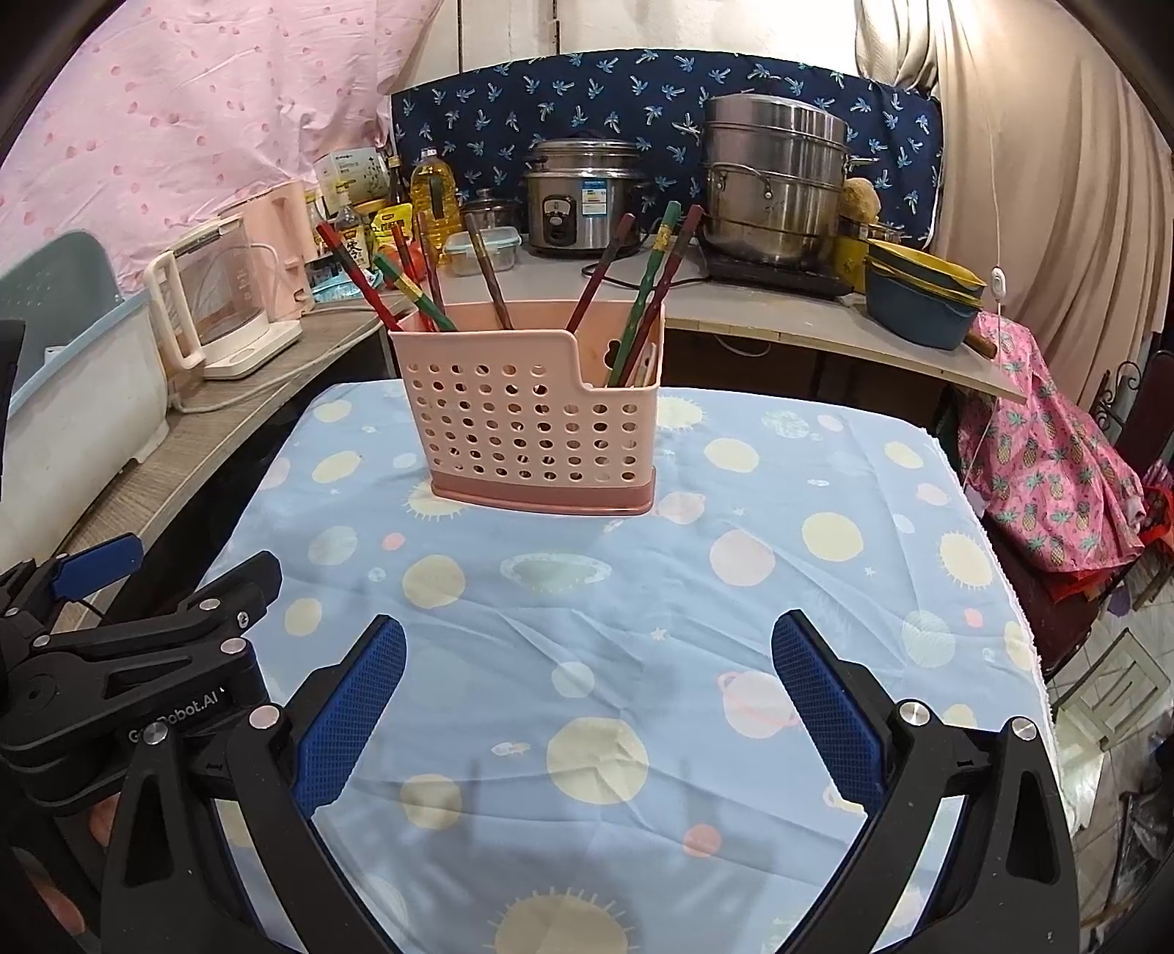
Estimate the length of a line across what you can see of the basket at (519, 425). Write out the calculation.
Real size ~ 15.9 cm
Edge pixels: (524, 510), (527, 300)
Apparent size = sqrt((527 - 524)**2 + (510 - 300)**2) = 210 px
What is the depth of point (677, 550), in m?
0.315
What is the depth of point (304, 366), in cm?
43.3
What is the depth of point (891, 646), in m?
0.238
